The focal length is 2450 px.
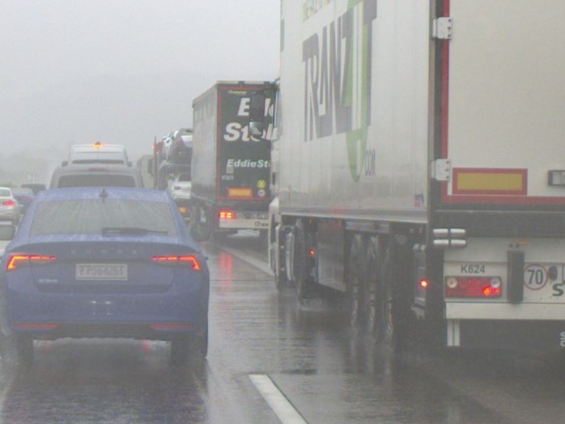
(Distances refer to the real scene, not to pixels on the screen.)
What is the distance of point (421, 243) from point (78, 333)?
307cm

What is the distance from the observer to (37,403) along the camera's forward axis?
19.3 metres

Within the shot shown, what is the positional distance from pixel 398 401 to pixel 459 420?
0.47 metres

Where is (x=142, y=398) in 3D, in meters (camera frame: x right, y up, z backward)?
(-1.10, -1.46, -19.28)

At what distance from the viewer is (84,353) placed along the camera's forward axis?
19199mm

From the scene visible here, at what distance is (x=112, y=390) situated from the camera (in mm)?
19294

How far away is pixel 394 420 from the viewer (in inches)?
713

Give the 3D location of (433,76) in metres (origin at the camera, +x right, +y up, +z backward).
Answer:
(1.11, 1.00, -18.17)

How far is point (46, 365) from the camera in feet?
63.6

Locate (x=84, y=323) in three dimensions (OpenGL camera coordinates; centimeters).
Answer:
(-156, -87, -1922)

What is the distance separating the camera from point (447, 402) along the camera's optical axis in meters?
18.2

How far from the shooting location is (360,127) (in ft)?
59.4

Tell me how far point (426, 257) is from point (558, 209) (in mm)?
1027

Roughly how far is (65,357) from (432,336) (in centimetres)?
304

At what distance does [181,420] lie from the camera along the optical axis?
63.4 feet

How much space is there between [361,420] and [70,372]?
8.30 ft

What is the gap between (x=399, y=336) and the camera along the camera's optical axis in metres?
18.2

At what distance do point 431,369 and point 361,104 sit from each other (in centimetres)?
201
